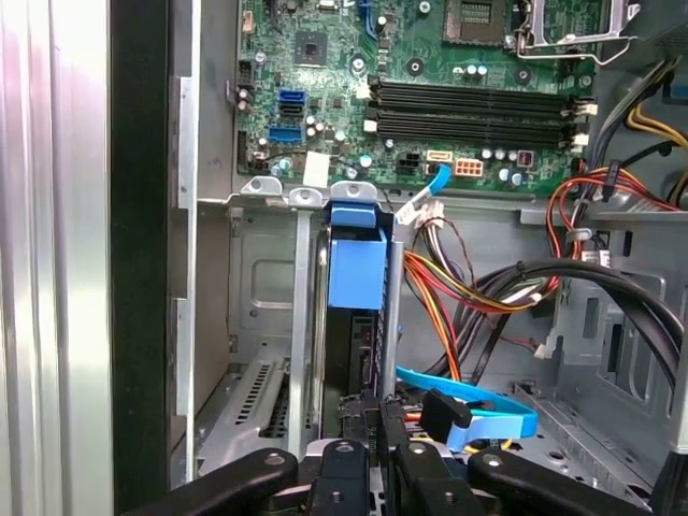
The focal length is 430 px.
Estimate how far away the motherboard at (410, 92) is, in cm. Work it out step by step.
Actual size ≈ 24.1 cm
Edges: (236, 85), (591, 100)
Size in pixels = √((591 − 236)² + (100 − 85)²) = 355 px
Distance from the camera = focal length × actual size / size in pixels = 430 × 24.1 / 355 = 29.2 cm
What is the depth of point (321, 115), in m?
0.29
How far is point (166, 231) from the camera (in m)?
0.14
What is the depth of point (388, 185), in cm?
30.8
